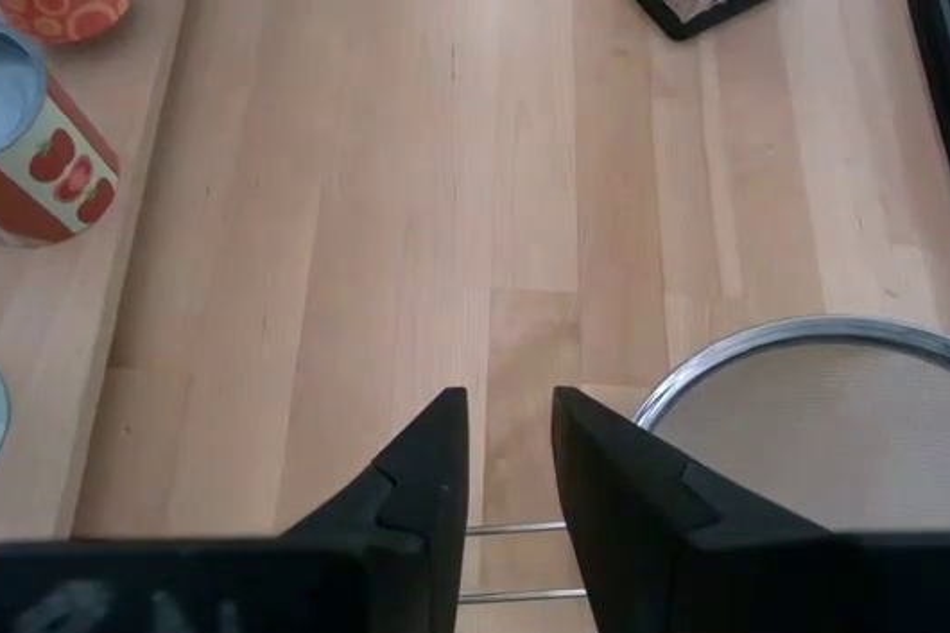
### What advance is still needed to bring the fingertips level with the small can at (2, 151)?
It's 10.3 centimetres.

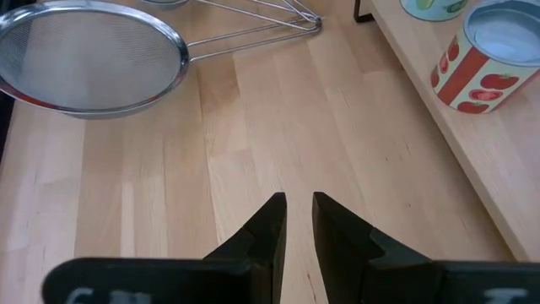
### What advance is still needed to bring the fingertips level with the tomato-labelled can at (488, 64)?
It's 9.7 centimetres.

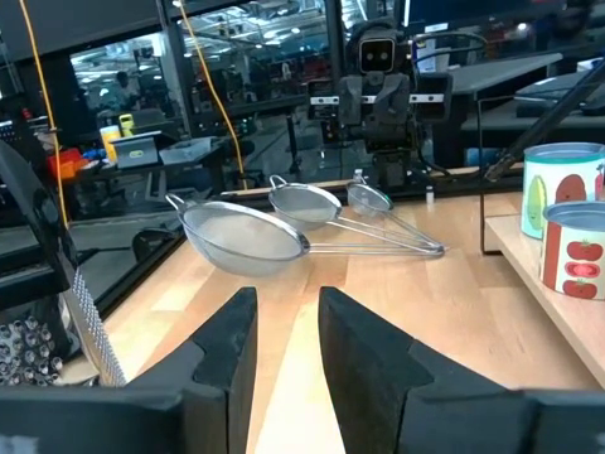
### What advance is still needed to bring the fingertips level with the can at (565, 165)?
It's 27.3 centimetres.

